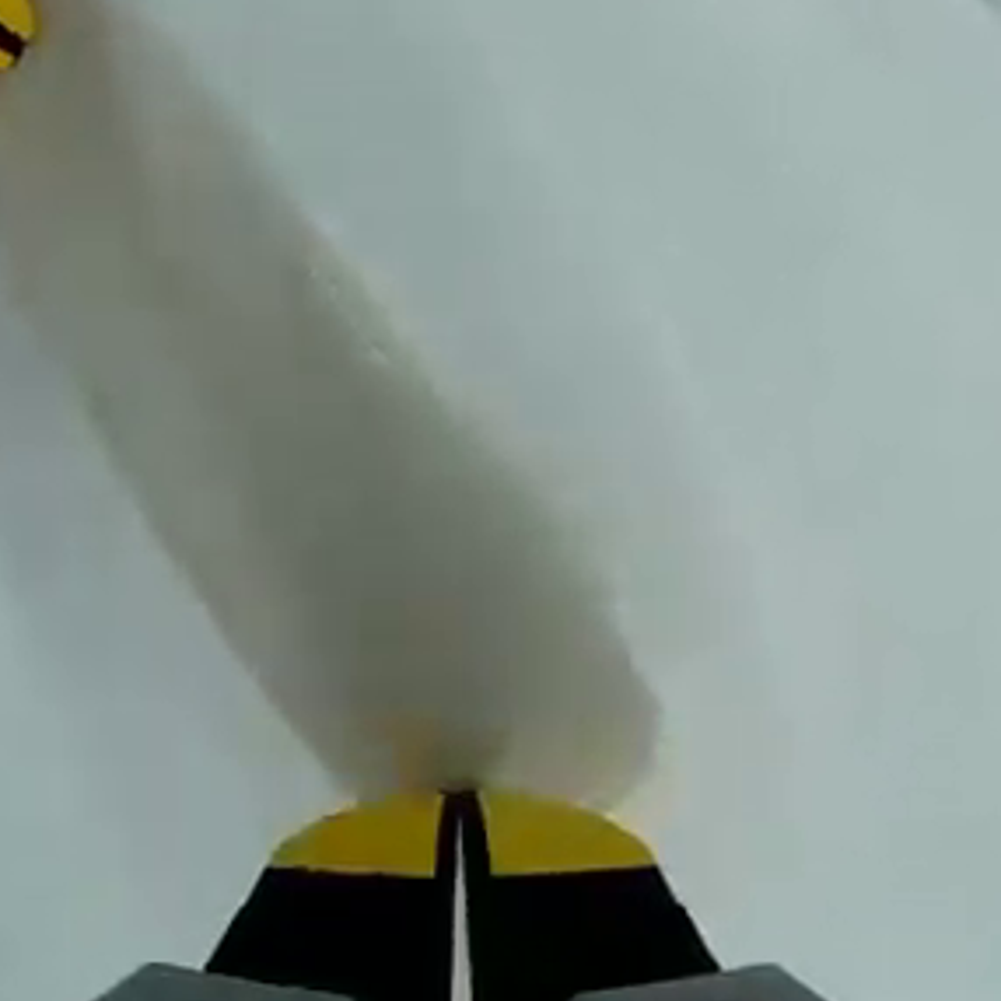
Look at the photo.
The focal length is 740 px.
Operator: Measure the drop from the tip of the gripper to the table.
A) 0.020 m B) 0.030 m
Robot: A)
